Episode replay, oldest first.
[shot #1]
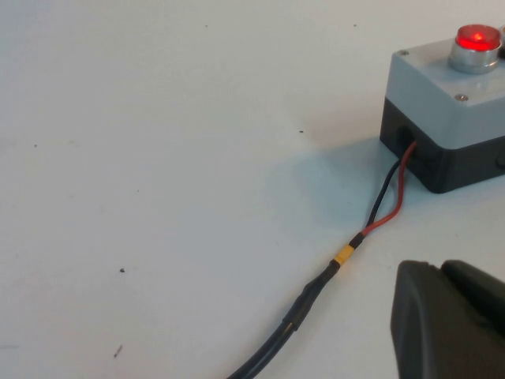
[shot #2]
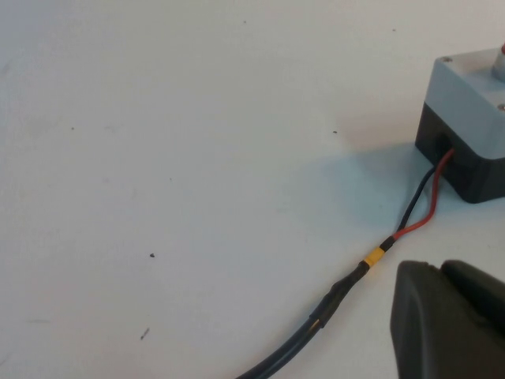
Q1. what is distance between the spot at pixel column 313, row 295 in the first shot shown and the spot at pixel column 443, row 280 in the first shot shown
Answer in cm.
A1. 15.5

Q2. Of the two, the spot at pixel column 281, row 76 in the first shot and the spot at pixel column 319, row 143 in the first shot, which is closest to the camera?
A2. spot at pixel column 319, row 143 in the first shot

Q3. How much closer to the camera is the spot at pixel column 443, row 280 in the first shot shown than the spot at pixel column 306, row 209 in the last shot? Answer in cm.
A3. 20.7

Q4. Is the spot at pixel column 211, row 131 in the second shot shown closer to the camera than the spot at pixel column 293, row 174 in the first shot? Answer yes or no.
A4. No

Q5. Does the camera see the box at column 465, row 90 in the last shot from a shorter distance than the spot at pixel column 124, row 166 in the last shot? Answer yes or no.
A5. Yes

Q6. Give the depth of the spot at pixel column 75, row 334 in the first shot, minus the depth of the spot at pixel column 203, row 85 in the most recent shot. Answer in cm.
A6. -18.3

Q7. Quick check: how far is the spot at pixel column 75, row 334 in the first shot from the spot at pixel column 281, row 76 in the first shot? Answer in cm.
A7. 28.1

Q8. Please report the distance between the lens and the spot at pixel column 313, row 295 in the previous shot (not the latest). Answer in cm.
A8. 25.4

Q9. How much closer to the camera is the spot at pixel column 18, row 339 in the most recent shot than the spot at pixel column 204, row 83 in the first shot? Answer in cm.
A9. 18.7

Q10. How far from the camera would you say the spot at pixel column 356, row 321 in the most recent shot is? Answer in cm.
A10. 24.7

